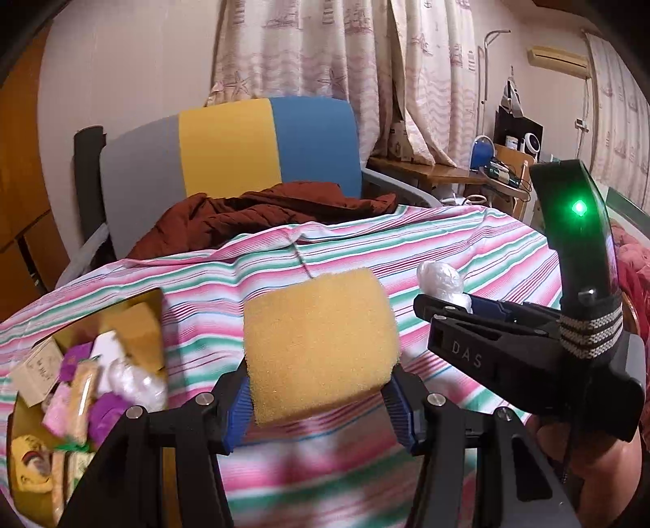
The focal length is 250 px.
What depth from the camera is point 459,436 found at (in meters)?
0.05

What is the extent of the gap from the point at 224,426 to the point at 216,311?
0.26 meters

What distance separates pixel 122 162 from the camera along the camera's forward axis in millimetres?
658

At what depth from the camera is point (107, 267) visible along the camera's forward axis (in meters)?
0.39

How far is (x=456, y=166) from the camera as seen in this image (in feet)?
3.98

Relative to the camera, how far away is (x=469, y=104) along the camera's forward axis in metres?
1.14

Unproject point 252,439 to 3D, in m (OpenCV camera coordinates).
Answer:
(-0.055, 0.128, 0.171)

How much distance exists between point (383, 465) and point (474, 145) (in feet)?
6.85

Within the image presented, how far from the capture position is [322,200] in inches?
23.43

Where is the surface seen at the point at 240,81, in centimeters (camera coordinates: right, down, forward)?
(-35.2, -90.3, 80.3)

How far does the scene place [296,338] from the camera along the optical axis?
0.10 meters

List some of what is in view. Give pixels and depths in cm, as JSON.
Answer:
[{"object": "yellow sponge", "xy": [318, 346], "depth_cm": 9.5}, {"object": "striped cloth", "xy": [467, 243], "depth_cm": 45.3}]

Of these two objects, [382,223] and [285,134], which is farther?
[285,134]

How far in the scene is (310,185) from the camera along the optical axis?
625 mm

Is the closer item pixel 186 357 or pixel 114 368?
pixel 114 368

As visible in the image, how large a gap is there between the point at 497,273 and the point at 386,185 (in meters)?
0.66

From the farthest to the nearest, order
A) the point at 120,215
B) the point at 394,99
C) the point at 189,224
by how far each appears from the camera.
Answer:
the point at 394,99, the point at 120,215, the point at 189,224

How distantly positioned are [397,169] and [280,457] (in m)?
1.20
